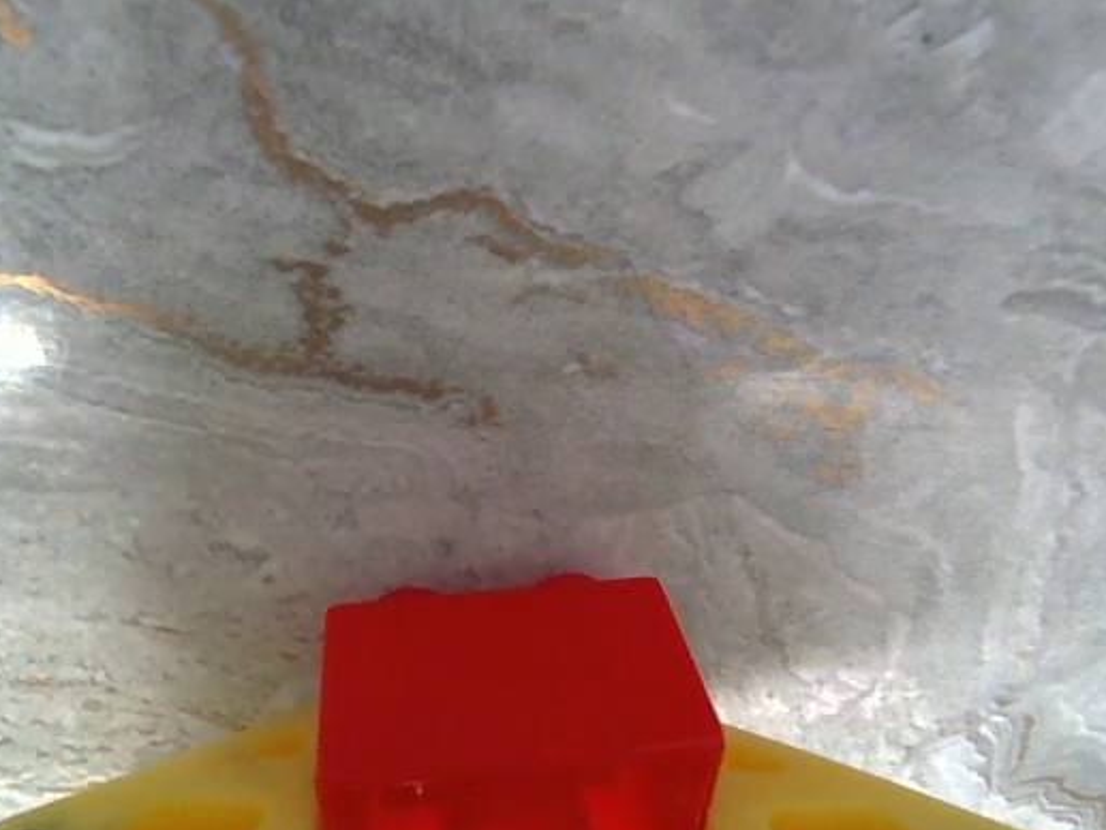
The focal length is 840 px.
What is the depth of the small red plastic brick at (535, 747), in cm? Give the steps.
True size ≈ 3.2 cm
Edge pixels: (319, 747), (722, 747)
Apparent size = 722 - 319 = 403 px
Distance = focal length · true size / apparent size = 840 · 3.2 / 403 = 6.7 cm
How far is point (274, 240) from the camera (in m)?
0.063
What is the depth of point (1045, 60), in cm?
6.5
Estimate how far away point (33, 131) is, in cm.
5.6
